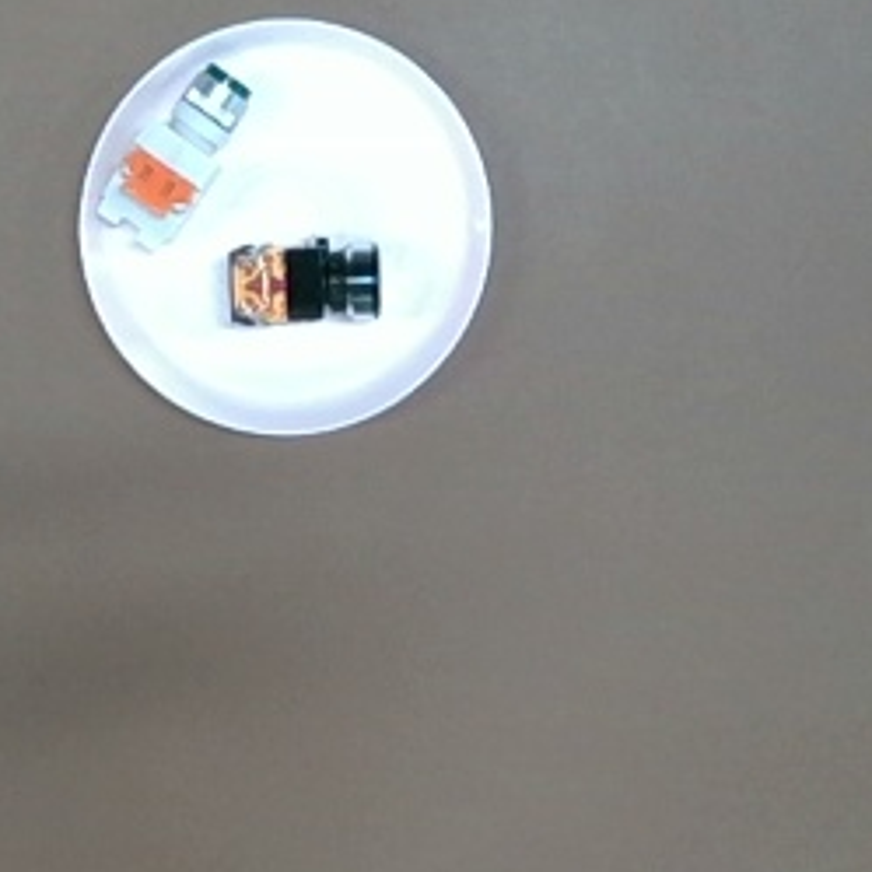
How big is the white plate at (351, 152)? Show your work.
Actual size ~ 18.3 cm
Edge pixels: (283, 22), (283, 432)
Apparent size = 432 - 22 = 410 px
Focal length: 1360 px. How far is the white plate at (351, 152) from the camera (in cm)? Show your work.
Depth = focal length * actual size / apparent size = 1360 * 18.3 / 410 = 60.7 cm
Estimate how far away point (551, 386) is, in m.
0.63
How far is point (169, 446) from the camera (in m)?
0.64
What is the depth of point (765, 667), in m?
0.64
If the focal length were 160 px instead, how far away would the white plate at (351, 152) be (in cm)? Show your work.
Depth = focal length * actual size / apparent size = 160 * 18.3 / 410 = 7.1 cm
